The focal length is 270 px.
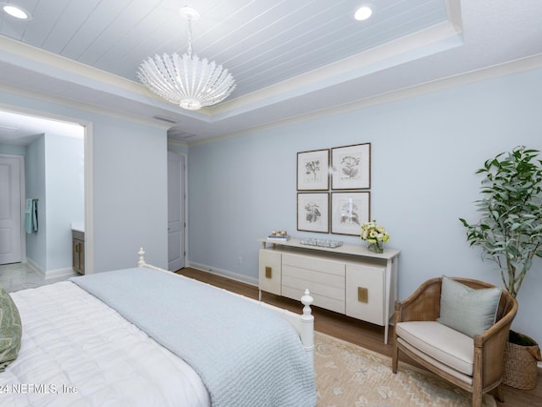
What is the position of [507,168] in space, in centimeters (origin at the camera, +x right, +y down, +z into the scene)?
(179, -27, 199)

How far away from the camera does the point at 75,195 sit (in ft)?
16.5

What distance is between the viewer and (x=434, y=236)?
2.64 metres

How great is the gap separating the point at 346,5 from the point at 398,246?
2260mm

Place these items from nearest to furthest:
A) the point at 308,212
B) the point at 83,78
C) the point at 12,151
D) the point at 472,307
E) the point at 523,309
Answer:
1. the point at 472,307
2. the point at 523,309
3. the point at 83,78
4. the point at 308,212
5. the point at 12,151

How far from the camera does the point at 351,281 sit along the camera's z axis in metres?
2.74

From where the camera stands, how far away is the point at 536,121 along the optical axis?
2153mm

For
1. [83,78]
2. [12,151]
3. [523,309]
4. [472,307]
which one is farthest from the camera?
[12,151]

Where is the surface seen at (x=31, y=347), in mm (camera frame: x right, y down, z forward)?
(-1150, 694, 1343)

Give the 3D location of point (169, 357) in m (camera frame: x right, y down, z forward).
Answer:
(-0.46, 0.70, 1.23)

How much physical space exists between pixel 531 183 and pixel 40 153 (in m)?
6.60

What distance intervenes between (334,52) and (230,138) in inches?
98.2

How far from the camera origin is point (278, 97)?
10.2 ft

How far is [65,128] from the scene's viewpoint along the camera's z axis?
4.35 metres

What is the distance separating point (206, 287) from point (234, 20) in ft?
6.67

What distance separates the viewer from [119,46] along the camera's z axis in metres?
2.38

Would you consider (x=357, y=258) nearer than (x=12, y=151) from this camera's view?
Yes

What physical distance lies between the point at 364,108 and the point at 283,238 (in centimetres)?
186

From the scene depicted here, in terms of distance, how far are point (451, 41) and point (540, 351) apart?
2484mm

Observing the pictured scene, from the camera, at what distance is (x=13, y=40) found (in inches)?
92.3

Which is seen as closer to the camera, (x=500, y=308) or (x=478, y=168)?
(x=500, y=308)

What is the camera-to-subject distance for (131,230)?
12.2 ft

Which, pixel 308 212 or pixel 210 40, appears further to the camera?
pixel 308 212
